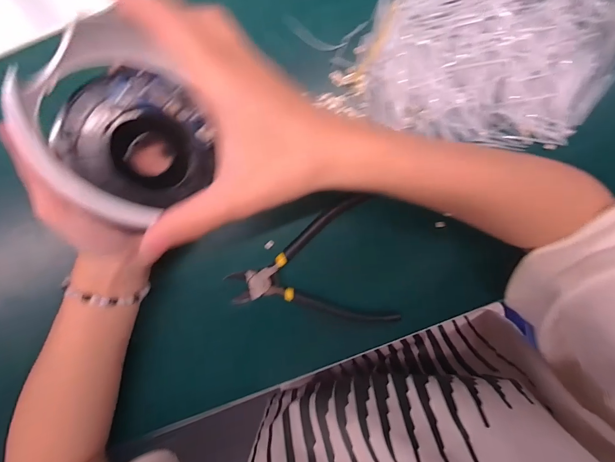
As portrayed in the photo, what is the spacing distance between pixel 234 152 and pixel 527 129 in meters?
0.256

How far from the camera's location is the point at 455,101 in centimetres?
26.5

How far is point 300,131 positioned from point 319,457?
239 millimetres

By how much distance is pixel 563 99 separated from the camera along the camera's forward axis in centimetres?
27.0

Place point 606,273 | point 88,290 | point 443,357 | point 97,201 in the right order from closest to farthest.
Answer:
point 97,201, point 606,273, point 88,290, point 443,357

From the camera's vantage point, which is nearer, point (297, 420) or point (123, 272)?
point (123, 272)

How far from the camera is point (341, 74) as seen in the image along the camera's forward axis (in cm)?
26.6

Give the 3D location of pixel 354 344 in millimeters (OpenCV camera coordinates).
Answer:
(45, 108, 308)

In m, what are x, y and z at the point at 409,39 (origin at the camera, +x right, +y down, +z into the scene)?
(0.080, -0.151, 0.257)

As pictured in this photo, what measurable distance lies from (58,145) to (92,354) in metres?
0.150

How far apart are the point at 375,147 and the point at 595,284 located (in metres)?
0.154

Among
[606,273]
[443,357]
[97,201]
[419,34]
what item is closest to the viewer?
[97,201]

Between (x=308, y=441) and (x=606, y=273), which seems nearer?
(x=606, y=273)

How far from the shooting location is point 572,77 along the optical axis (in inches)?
10.56

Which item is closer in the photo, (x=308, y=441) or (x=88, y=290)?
(x=88, y=290)

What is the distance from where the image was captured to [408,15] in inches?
10.05

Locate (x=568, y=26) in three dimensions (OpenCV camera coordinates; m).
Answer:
(0.213, -0.166, 0.265)

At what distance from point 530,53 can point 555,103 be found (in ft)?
0.151

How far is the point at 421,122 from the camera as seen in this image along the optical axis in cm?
26.9

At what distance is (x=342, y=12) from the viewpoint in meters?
0.319

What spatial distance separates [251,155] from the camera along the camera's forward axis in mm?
151

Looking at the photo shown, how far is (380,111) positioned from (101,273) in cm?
24.5

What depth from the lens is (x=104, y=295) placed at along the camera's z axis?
0.755 ft
